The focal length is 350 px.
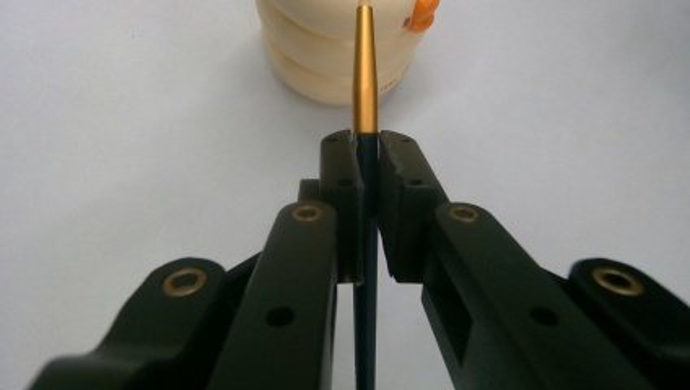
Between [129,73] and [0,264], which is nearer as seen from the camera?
[0,264]

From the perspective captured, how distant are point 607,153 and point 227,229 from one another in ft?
0.901

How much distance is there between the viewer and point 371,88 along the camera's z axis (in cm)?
11.6

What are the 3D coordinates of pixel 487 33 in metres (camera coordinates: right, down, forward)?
(0.111, -0.126, 0.273)

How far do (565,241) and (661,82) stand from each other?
0.547 ft

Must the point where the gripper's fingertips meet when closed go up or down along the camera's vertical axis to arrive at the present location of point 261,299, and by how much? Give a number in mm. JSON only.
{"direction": "down", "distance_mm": 21}

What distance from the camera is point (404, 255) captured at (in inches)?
3.55

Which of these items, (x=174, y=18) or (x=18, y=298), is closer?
(x=18, y=298)

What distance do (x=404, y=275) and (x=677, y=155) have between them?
0.978ft

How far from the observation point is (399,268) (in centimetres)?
9.2

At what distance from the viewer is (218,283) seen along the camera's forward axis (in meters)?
0.064

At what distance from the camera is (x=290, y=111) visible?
0.240m

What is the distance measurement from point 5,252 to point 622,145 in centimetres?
41.0

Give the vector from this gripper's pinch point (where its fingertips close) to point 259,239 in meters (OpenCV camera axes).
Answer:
(-0.057, 0.032, 0.108)

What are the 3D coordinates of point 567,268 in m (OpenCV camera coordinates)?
(0.148, 0.049, 0.233)

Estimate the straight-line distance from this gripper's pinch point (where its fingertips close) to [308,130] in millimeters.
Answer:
139

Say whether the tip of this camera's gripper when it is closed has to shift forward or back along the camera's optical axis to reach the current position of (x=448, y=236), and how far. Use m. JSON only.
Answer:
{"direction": "back", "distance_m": 0.036}

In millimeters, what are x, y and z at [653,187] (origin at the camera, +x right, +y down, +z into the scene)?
(226, -6, 257)

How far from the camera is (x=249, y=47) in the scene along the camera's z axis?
249 millimetres

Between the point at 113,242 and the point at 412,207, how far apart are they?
196 millimetres

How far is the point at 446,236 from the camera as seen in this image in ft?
0.239

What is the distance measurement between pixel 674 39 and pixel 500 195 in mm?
220

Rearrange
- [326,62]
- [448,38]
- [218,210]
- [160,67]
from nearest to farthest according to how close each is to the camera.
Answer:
1. [326,62]
2. [218,210]
3. [160,67]
4. [448,38]

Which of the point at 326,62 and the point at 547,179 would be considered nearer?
the point at 326,62

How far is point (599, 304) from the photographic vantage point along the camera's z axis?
59mm

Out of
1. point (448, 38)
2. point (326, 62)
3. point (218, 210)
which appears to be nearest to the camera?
point (326, 62)

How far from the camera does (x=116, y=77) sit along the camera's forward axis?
9.14 inches
